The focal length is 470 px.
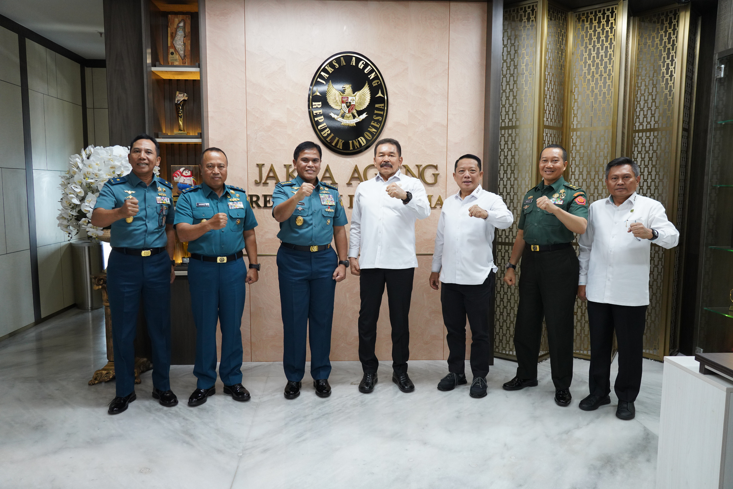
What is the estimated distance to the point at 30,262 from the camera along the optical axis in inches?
207

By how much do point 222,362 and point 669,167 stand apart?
3966 mm

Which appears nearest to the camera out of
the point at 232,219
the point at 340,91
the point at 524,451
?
the point at 524,451

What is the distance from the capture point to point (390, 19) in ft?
12.8

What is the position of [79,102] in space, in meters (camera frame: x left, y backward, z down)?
(3.89, -6.35, -1.92)

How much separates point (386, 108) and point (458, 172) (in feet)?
3.24

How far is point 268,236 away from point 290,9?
6.14ft

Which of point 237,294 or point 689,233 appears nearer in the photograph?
point 237,294

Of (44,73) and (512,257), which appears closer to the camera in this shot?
(512,257)

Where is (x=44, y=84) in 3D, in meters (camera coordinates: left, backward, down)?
(3.83, -5.57, -1.90)

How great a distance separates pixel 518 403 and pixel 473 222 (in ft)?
4.27

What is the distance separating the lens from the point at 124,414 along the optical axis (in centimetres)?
308

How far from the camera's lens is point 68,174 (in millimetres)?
3500

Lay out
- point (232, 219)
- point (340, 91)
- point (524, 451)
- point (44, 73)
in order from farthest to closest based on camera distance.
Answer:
1. point (44, 73)
2. point (340, 91)
3. point (232, 219)
4. point (524, 451)

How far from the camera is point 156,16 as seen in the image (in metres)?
3.92

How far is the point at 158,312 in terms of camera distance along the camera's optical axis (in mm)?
3211

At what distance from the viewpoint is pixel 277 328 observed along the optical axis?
4094 millimetres

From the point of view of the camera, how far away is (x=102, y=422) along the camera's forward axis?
2.97 metres

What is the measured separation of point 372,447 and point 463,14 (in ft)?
11.2

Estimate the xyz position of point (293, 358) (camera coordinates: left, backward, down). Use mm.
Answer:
(527, -3377, 818)

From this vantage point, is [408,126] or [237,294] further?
[408,126]

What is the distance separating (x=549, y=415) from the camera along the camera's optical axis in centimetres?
309

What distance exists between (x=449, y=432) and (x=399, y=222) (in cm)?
143
